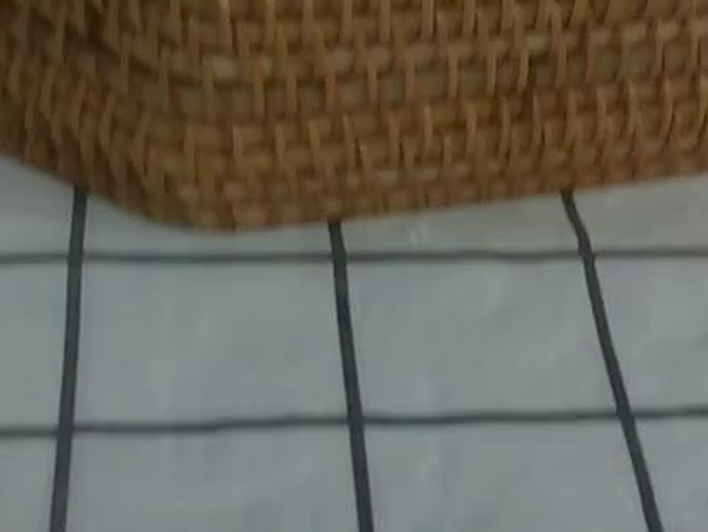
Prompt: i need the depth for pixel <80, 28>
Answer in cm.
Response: About 26.3cm.

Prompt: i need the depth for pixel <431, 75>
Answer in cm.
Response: About 27.3cm.

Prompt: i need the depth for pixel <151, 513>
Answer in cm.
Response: About 24.3cm.

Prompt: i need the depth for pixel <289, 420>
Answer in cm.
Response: About 25.8cm.

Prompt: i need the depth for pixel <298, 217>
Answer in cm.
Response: About 28.8cm.

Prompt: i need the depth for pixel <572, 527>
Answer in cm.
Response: About 24.7cm.

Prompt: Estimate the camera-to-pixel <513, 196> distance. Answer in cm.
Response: About 30.1cm.

